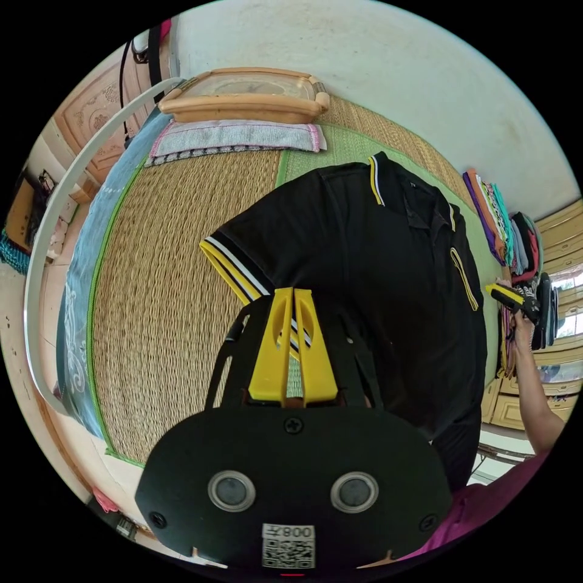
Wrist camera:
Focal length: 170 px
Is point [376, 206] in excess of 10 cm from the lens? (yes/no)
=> Yes
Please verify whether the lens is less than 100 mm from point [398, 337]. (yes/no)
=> No
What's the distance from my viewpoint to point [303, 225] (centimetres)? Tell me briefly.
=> The camera is separated from point [303, 225] by 27.1 cm.
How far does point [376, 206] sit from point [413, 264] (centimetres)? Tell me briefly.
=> Point [413, 264] and point [376, 206] are 15.0 cm apart.
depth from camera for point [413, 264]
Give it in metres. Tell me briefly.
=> From the viewpoint of this photo, point [413, 264] is 0.320 m away.
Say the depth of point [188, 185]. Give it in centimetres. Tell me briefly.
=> Seen from the camera, point [188, 185] lies at a depth of 24.7 cm.
